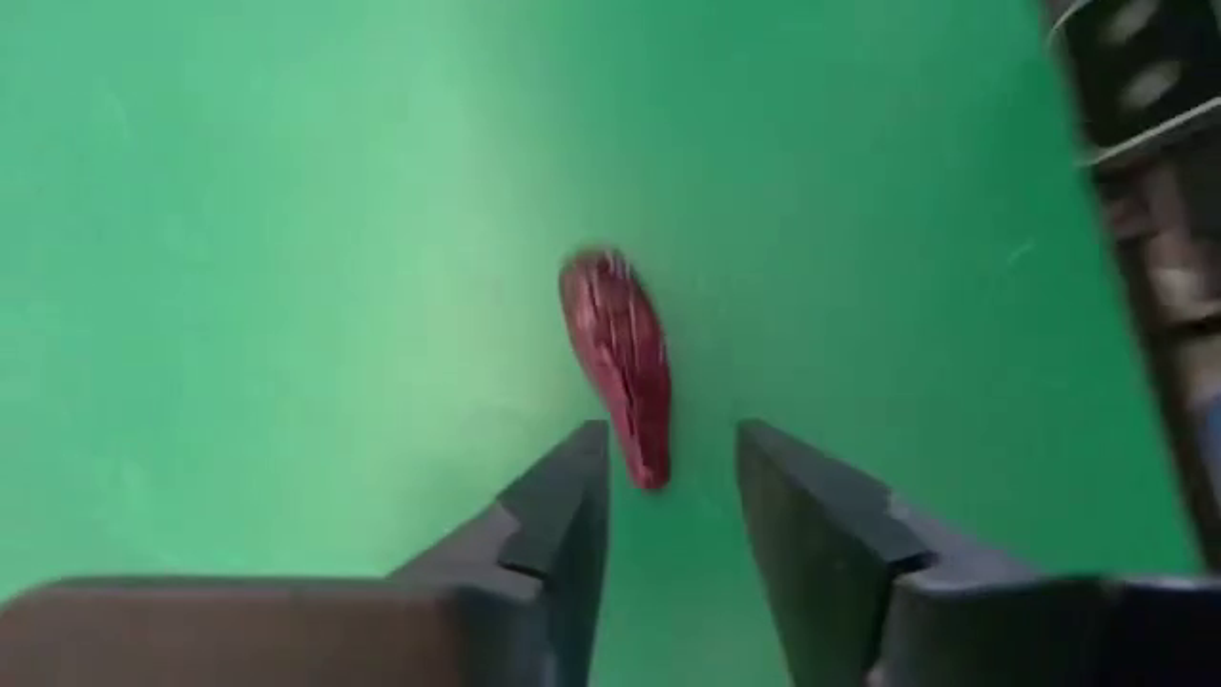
Before I do anything, I need to know how wide the eggplant is. In centimeters, please. Tell me briefly.

About 2.0 cm.

How far is the tabletop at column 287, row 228 from me, looking through this camera, in centimeters? Tell me briefly.

About 17.5 cm from the camera.

What is the Euclidean distance between the tabletop and the eggplant at column 619, row 363, in centimeters? Tell me briefly.

10.5 cm or so.

The eggplant — real length, in centimeters? Tell me briefly.

I'd guess 6.2 cm.

